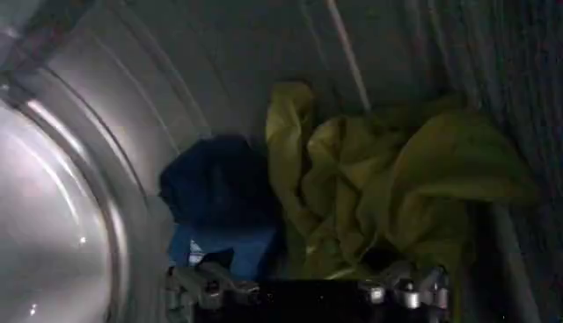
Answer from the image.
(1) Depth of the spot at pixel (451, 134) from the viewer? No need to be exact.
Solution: 18 cm
